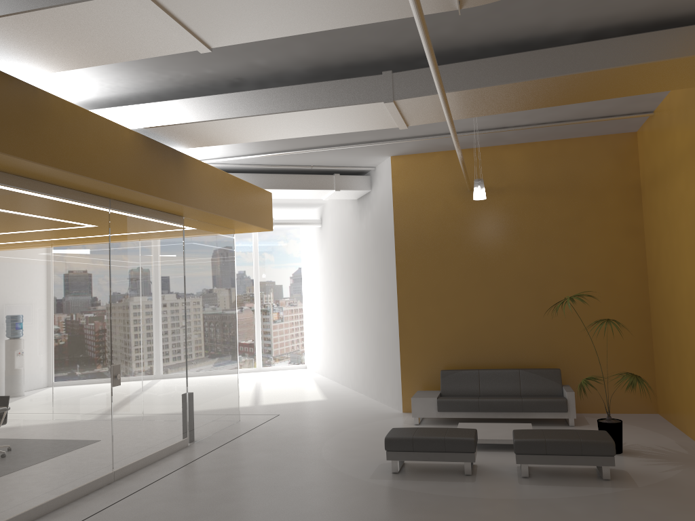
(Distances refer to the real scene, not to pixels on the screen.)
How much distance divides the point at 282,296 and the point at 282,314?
0.55m

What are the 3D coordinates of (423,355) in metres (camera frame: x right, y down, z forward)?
(1.32, 1.63, 10.37)

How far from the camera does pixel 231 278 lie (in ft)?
33.6

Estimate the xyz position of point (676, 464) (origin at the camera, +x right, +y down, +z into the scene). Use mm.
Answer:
(3646, 2261, 6674)

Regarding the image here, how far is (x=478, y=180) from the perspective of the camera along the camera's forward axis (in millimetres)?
8191

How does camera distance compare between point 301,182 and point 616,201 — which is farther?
point 301,182

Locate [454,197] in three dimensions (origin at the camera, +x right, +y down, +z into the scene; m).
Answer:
(1.85, -1.08, 10.39)

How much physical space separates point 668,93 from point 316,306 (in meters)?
10.7

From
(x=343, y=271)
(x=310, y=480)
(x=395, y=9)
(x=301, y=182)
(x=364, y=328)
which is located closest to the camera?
(x=395, y=9)

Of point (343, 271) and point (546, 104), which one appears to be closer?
point (546, 104)

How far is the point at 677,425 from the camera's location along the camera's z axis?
8.41 m

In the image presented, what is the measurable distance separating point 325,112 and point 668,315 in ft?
18.6

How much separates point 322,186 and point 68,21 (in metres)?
7.25

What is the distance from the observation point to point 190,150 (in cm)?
978

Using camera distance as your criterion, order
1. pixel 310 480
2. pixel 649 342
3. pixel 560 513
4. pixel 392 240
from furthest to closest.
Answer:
pixel 392 240, pixel 649 342, pixel 310 480, pixel 560 513

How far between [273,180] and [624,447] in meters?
7.24

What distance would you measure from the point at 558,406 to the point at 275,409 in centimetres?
512

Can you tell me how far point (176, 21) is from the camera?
450 centimetres

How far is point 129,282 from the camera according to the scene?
7424 mm

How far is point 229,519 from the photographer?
18.1 ft

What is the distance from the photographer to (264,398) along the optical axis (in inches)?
497

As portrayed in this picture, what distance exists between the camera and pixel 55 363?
6.13m

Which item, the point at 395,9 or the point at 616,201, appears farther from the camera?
the point at 616,201
